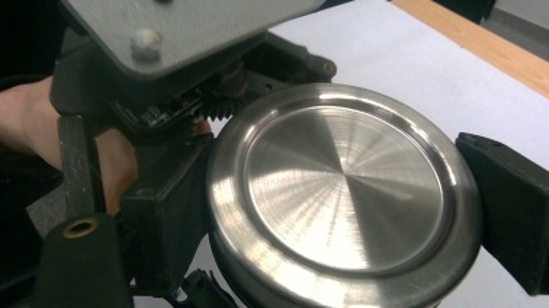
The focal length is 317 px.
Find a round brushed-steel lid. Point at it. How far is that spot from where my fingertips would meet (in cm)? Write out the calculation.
Where the fingertips would meet: pixel (330, 151), depth ≈ 11.2 cm
Round brushed-steel lid: pixel (340, 194), depth ≈ 7.8 cm
Ahead = object depth − fingertip depth = 7.8 − 11.2 = -3.4 cm
Right of the fingertips ≈ 0.0 cm
Down from the fingertips ≈ 0.8 cm
Distance = √(ahead² + right² + down²) = √((-3.4)² + 0.0² + 0.8²) = 3.5 cm
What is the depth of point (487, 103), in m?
0.36
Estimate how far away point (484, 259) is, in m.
0.25
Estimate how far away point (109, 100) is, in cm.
10.1
